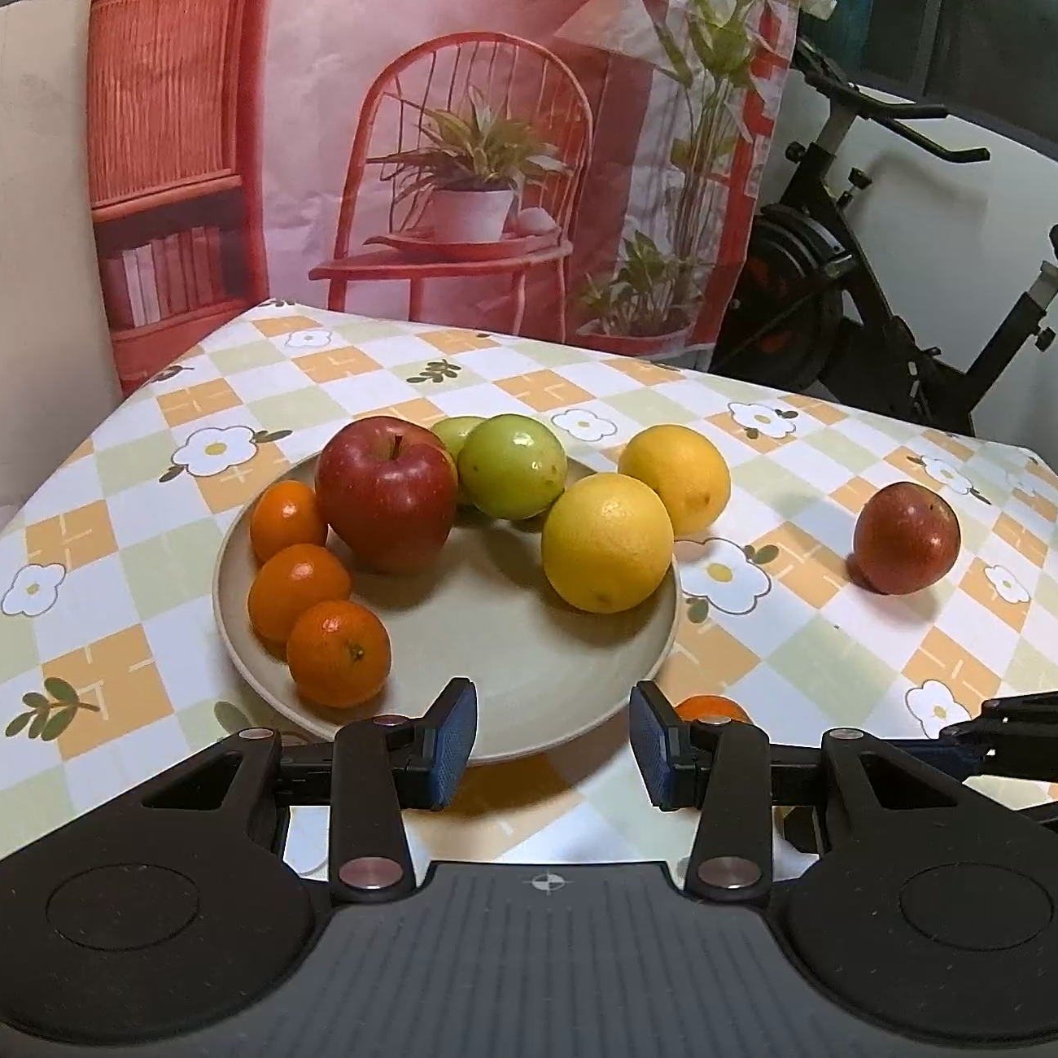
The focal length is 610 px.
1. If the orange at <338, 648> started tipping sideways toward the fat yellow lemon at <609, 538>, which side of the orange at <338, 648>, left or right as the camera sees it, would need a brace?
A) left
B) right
B) right
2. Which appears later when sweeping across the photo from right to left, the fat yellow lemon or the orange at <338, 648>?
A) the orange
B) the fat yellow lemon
A) the orange
